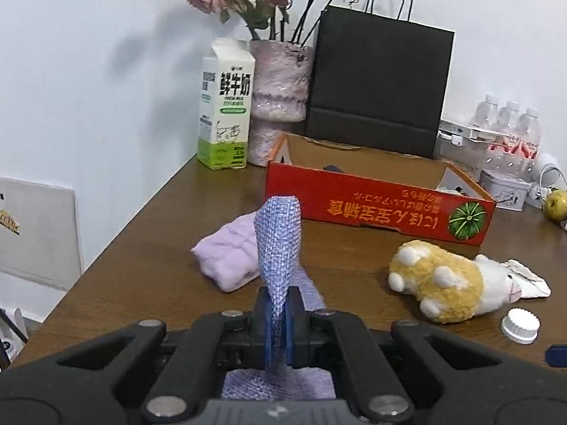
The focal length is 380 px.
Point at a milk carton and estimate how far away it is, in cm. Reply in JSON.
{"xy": [228, 69], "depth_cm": 61.2}
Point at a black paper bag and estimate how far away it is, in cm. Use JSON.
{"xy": [380, 71], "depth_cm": 65.6}
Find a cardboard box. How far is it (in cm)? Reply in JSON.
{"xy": [380, 188], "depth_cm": 47.9}
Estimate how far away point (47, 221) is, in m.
0.900
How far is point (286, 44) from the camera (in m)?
0.630
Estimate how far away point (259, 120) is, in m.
0.694
